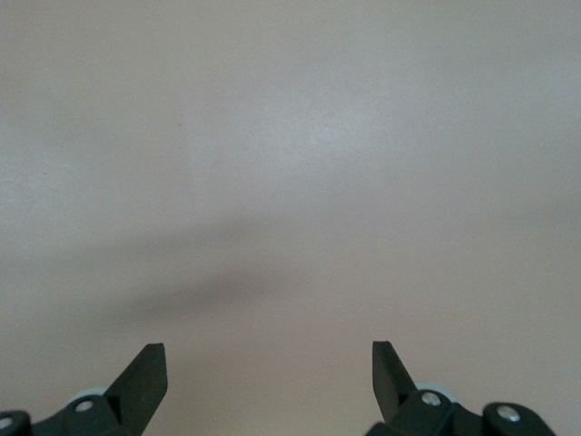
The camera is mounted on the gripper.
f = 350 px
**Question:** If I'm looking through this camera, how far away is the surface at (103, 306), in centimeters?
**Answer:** 59.0 centimeters

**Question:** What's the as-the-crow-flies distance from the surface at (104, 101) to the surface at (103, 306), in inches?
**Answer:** 13.2 inches

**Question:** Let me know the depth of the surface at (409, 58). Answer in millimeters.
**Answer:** 566 millimeters

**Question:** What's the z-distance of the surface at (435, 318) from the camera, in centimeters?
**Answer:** 63.3 centimeters

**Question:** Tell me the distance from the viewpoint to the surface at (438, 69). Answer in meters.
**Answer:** 0.571 meters

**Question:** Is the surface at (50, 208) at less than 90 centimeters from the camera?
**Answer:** yes

